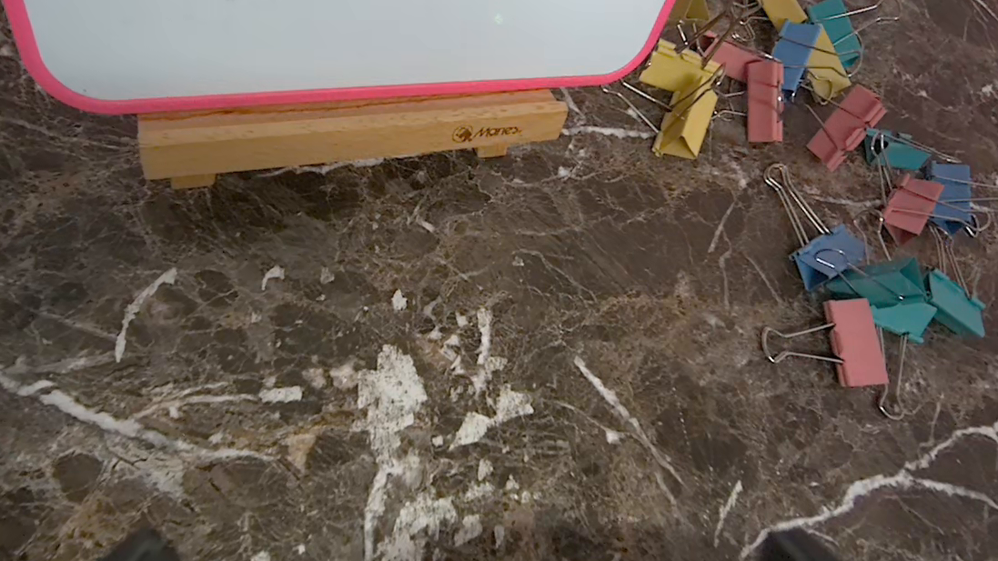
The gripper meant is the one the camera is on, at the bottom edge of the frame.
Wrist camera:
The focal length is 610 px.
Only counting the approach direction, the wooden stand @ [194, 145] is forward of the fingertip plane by 15.8 cm.
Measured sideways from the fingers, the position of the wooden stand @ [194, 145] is 10.5 cm to the left.
